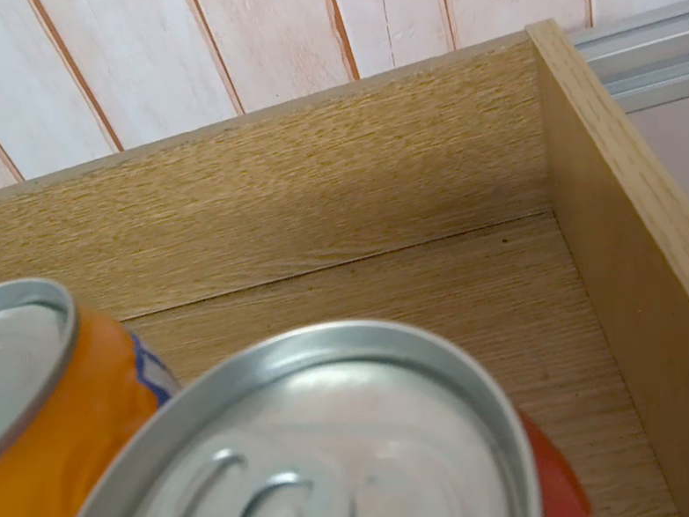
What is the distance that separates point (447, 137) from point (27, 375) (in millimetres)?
185

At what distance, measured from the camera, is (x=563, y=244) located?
0.245m

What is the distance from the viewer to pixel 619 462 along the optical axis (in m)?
0.169

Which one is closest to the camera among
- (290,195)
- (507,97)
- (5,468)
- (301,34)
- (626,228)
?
(5,468)

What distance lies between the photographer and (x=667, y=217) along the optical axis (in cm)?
12.4

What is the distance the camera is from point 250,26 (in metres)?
0.293

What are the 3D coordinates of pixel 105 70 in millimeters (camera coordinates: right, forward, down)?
(-121, 314, -90)

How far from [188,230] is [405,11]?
14.1 cm

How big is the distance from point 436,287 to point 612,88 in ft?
0.381

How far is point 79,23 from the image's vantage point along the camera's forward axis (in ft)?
0.990

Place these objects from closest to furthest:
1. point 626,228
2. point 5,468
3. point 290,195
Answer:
1. point 5,468
2. point 626,228
3. point 290,195

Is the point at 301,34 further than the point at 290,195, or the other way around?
the point at 301,34

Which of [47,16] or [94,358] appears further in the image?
[47,16]

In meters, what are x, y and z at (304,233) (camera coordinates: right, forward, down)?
(-0.018, 0.278, -0.011)

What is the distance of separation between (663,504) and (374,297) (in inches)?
5.42

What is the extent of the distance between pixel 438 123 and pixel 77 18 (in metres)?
0.187

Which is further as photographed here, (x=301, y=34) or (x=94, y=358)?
(x=301, y=34)

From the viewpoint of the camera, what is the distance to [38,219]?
28.0 centimetres

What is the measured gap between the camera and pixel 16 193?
275 mm

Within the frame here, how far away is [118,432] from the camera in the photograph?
0.332 feet

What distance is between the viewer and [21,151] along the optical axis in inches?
13.65

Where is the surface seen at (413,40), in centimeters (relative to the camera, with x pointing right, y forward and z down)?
(3.4, 28.8, -10.1)

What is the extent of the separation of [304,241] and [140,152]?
79mm
